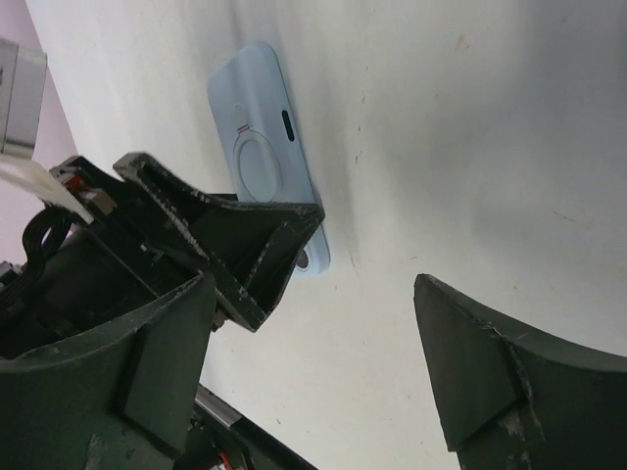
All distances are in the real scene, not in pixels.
Pixel (255, 368) and pixel (301, 395) are 7 cm apart.
The depth of the case at pixel (257, 147) is 26 cm.
The distance from the camera to pixel (97, 409) is 7 cm.
The camera is separated from pixel (158, 45) by 33 cm.
